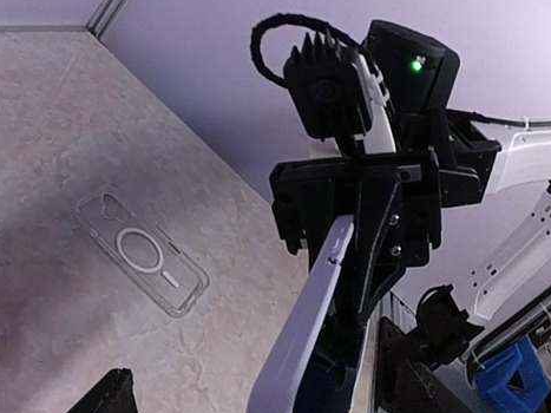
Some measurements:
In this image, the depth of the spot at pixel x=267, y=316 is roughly 0.473 m.
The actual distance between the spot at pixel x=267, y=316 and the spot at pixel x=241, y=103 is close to 0.395 m.
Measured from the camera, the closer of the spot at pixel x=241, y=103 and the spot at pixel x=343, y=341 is the spot at pixel x=343, y=341.
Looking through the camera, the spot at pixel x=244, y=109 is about 0.717 m away.
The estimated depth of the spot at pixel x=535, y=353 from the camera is 0.809 m.
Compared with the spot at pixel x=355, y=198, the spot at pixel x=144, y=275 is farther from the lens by 0.173 m.
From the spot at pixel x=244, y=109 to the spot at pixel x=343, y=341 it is 0.596 m.
